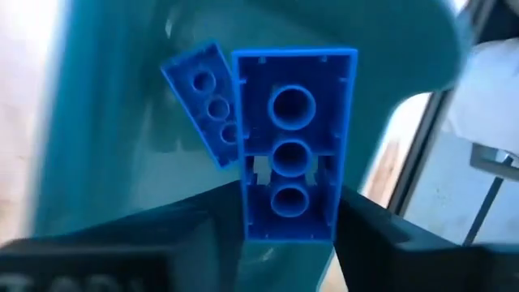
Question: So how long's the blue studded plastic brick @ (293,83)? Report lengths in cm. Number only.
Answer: 6.3

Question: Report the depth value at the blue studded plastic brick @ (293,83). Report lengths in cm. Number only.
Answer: 7.9

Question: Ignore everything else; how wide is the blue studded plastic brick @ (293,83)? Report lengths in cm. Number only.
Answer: 3.3

